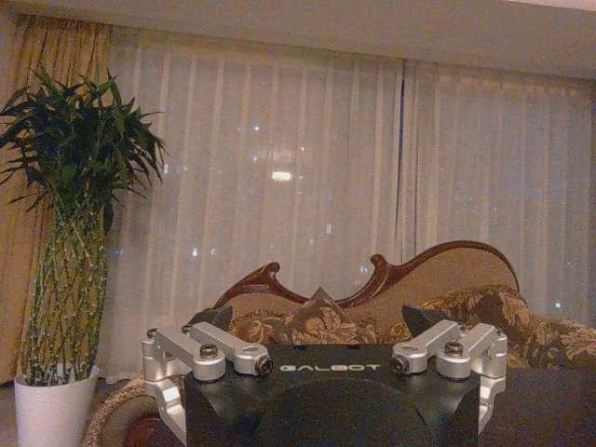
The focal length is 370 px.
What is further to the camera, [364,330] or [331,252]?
[331,252]

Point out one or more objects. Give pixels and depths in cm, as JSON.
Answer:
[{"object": "curtain", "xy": [307, 168], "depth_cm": 258.6}, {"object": "sofa", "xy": [392, 312], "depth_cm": 190.6}]

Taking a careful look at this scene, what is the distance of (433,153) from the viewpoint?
8.897ft

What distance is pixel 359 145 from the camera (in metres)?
2.626

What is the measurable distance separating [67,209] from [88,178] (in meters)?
0.181

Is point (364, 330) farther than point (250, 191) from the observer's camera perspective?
No

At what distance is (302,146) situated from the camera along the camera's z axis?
2588mm

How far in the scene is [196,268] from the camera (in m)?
2.507

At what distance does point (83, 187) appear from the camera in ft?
5.576

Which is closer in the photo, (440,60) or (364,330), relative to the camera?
(364,330)

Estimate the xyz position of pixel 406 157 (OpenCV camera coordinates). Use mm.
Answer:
(784, -519, 2689)

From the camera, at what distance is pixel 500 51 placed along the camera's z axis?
7.662 ft

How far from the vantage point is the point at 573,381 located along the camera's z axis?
66.0 cm

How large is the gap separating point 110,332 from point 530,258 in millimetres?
3037

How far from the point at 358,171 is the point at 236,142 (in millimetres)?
880

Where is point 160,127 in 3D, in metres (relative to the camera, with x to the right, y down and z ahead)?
(-0.952, -0.697, 2.511)

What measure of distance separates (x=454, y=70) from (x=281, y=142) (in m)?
1.444

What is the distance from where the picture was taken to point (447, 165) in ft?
8.910
